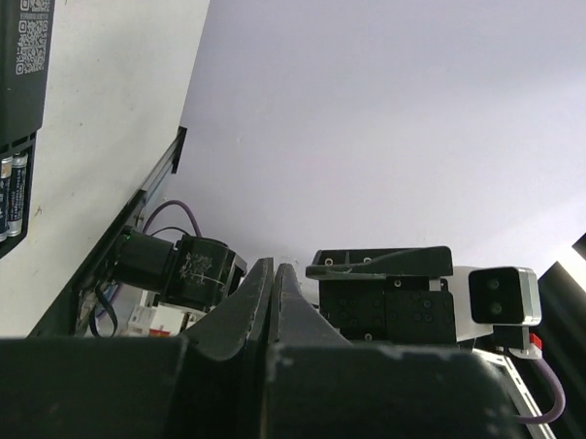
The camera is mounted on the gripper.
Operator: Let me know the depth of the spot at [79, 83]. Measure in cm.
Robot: The depth is 21.8 cm.
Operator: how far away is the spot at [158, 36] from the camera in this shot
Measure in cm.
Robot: Depth: 34.3 cm.
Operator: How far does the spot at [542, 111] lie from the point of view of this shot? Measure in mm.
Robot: 689 mm or so.
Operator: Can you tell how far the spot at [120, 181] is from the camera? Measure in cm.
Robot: Close to 38.4 cm.
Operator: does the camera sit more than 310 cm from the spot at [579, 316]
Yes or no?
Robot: No
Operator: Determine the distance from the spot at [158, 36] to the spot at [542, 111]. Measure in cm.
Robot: Somewhere around 66.9 cm.
